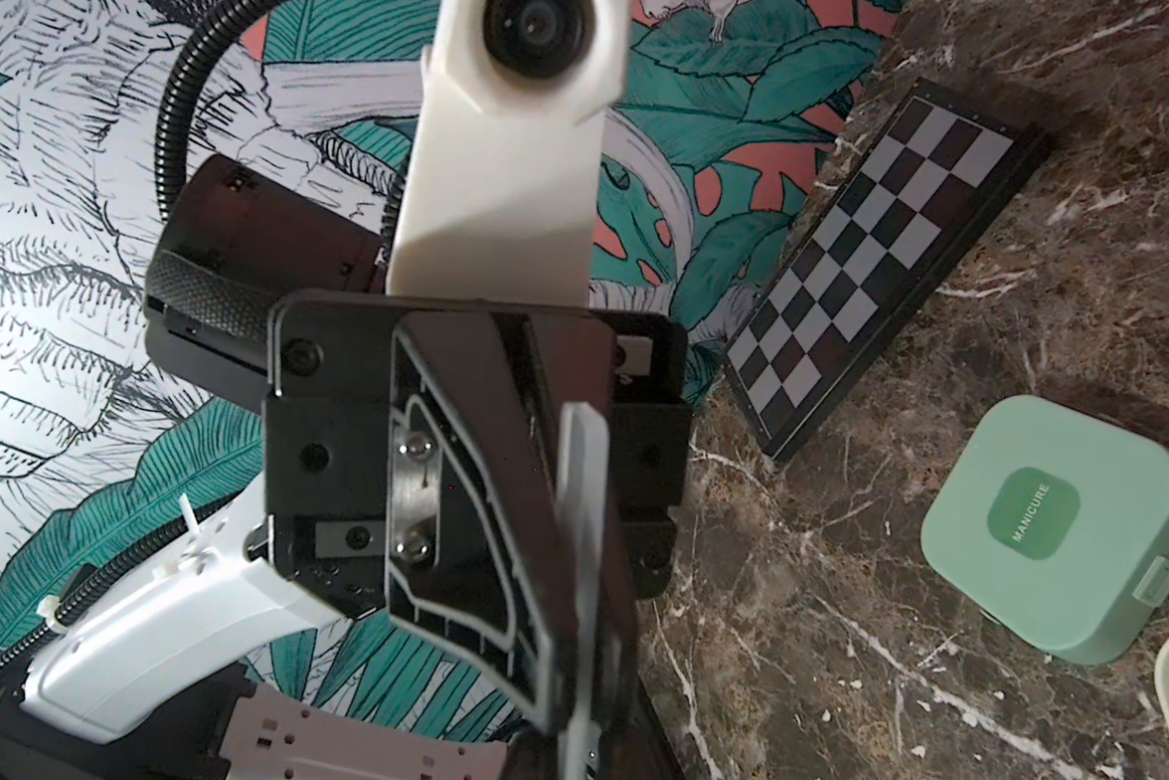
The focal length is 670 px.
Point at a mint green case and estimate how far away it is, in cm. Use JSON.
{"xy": [1066, 520], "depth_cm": 32.7}
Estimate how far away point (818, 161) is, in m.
0.744
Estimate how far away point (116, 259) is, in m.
0.608
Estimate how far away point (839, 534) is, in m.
0.487
